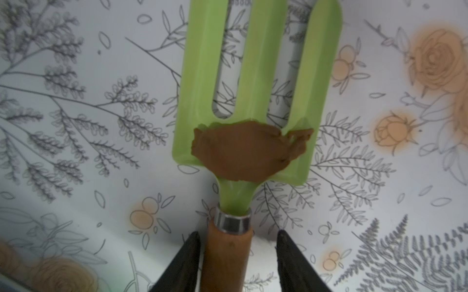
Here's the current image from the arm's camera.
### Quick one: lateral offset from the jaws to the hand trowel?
Right: 0.3 inches

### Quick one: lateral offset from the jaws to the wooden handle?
Left: 0.2 inches

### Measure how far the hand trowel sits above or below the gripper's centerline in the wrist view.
Up: 3.2 inches

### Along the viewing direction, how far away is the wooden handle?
3.1 inches

